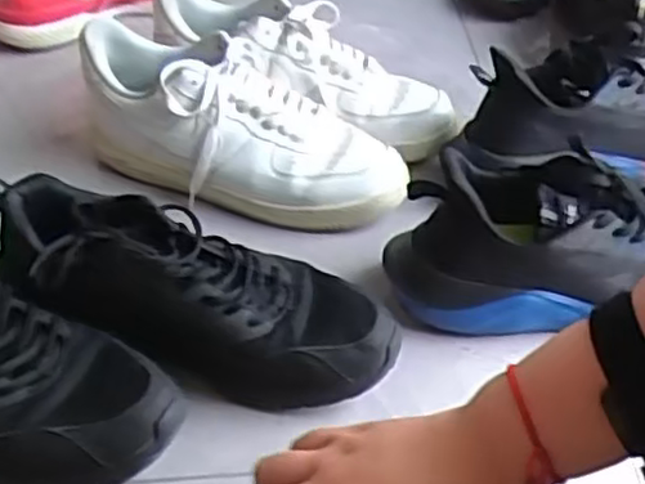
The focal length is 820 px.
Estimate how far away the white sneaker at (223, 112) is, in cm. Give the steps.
Opposite edges: (83, 76), (406, 188)
Actual span parallel to the image plane ~ 30.6 cm
Span in pixels = sqrt((406 - 83)**2 + (188 - 76)**2) = 342 px
Distance from the camera = focal length * actual span / span in pixels = 820 * 30.6 / 342 = 73.4 cm
